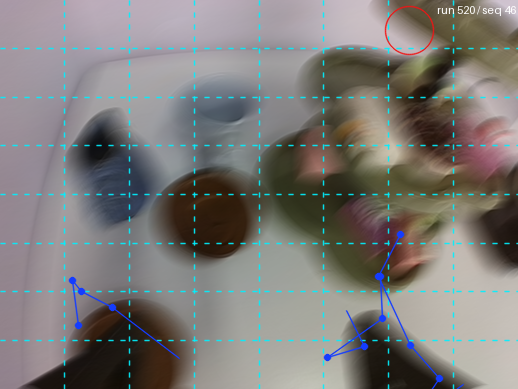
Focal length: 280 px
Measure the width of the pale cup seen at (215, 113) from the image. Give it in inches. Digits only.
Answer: 2.8
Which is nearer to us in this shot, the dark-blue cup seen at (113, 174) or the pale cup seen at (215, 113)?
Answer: dark-blue cup
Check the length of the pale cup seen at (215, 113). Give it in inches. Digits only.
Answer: 4.4
